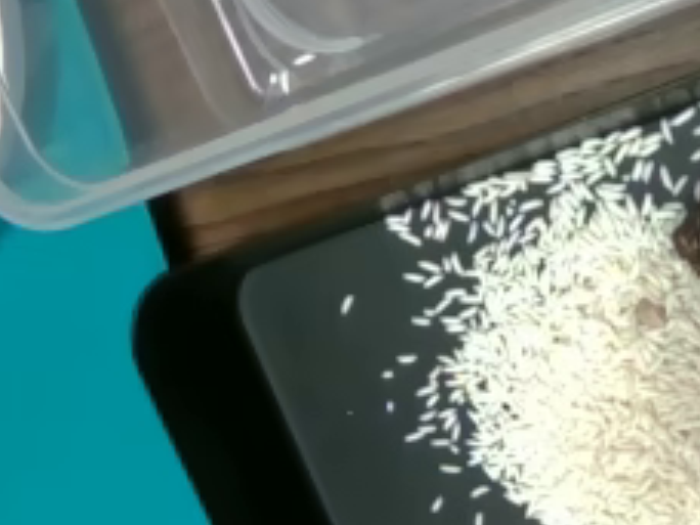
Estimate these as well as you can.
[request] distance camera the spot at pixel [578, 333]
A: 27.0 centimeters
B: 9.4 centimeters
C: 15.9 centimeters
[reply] A
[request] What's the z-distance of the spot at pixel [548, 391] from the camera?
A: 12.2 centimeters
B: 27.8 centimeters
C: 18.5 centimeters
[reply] B
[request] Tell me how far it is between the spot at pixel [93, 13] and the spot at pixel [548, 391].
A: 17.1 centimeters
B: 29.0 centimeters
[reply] A
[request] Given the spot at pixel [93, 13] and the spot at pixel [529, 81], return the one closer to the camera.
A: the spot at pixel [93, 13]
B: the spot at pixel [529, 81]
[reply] B
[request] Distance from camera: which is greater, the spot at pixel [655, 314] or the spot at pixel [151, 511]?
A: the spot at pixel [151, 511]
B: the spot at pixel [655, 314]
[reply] A
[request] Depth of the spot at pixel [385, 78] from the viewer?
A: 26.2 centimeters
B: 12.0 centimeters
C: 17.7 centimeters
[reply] C
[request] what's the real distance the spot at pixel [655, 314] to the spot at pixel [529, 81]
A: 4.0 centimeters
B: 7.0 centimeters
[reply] B
